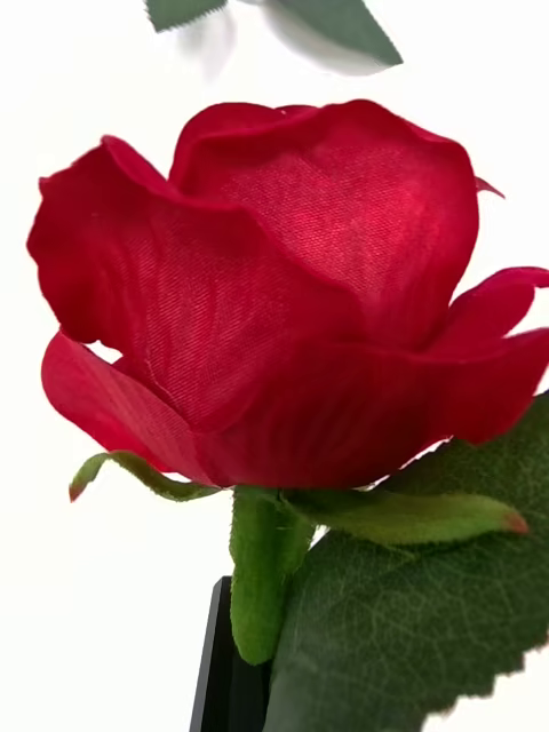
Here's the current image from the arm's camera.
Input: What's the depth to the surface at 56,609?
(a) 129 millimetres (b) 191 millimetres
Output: (b) 191 millimetres
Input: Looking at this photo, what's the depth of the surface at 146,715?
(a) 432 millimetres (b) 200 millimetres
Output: (b) 200 millimetres
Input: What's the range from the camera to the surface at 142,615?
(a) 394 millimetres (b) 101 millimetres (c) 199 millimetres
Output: (c) 199 millimetres
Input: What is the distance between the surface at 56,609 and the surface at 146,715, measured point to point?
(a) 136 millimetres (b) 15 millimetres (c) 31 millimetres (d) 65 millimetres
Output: (d) 65 millimetres
